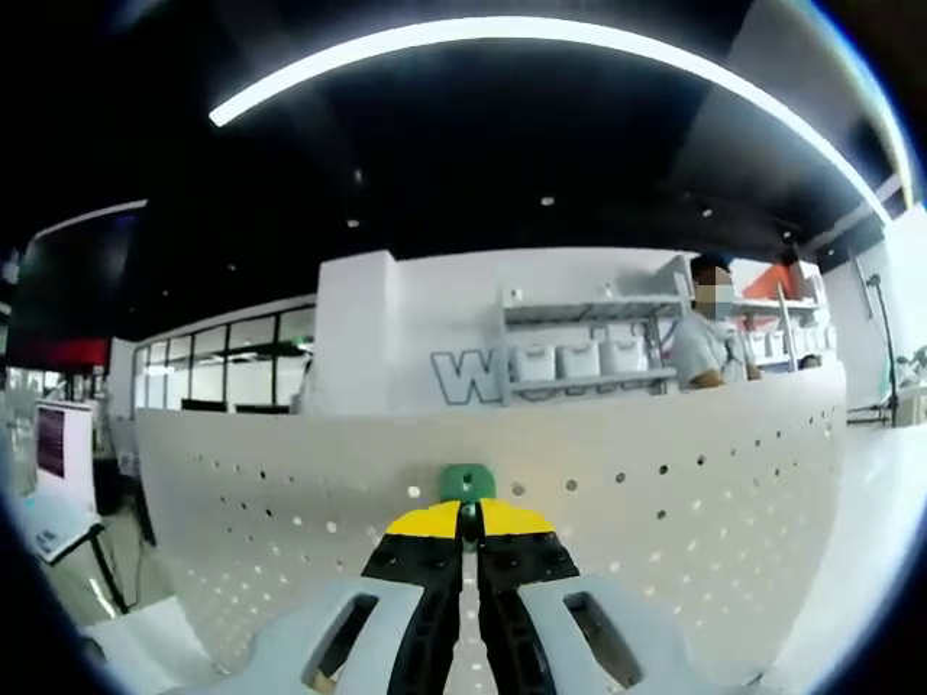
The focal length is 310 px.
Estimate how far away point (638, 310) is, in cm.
233.0
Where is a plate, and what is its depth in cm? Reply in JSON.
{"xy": [695, 493], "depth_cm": 12.3}
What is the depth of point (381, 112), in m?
1.307
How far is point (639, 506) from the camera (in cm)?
12.7
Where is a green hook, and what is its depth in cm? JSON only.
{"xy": [468, 484], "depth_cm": 12.6}
